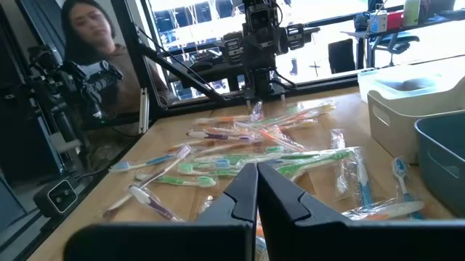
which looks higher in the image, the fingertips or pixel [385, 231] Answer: The fingertips
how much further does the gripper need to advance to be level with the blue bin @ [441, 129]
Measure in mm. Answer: Approx. 190 millimeters
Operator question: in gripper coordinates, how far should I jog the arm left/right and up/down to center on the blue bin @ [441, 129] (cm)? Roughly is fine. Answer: Right: 26 centimeters, then down: 5 centimeters
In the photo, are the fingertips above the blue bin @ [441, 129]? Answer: No
